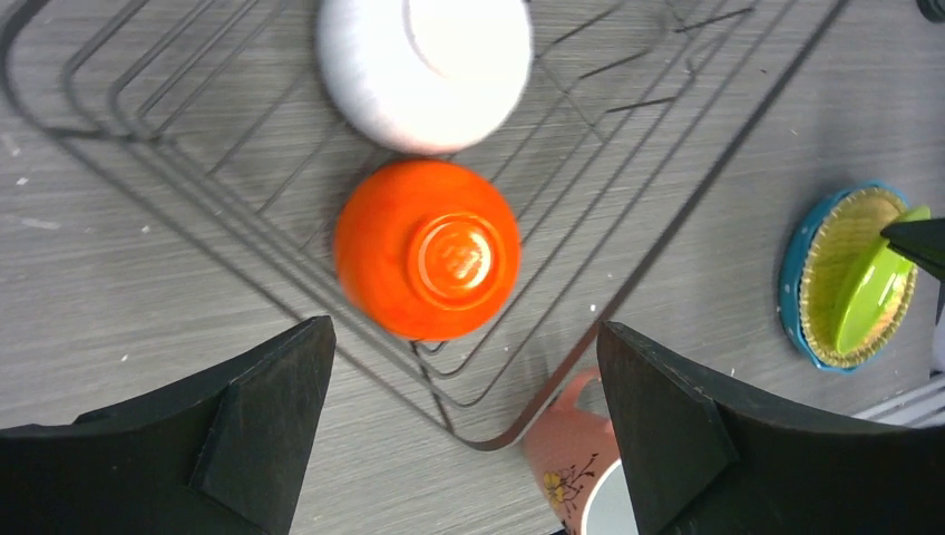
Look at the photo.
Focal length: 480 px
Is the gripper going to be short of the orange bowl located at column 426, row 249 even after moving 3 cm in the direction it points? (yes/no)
Yes.
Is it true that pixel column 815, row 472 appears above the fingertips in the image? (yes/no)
No.
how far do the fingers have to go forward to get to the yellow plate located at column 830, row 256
The yellow plate located at column 830, row 256: 0.209 m.
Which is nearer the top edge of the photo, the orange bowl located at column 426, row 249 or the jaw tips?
The orange bowl located at column 426, row 249 is closer to the top edge than the jaw tips.
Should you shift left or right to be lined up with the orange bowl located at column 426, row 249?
From what I can see, left.
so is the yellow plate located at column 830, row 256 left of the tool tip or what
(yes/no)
No.
